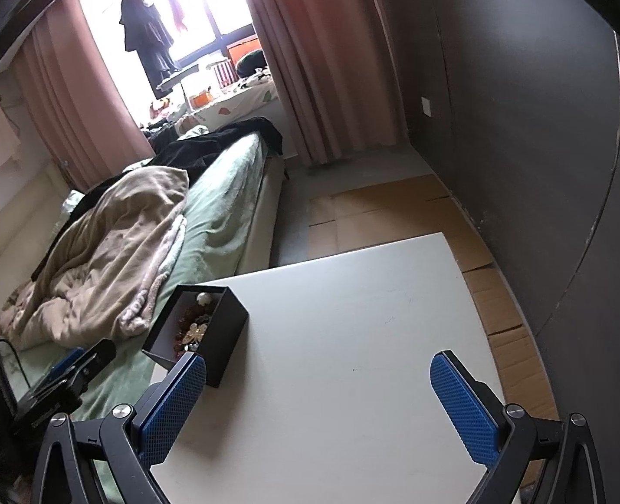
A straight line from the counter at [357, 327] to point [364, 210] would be 0.971 metres long.
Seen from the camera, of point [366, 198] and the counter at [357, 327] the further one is point [366, 198].
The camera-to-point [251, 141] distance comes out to 1.105 metres.
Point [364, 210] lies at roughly 1.199 metres from the camera.
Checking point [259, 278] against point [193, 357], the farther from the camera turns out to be point [259, 278].
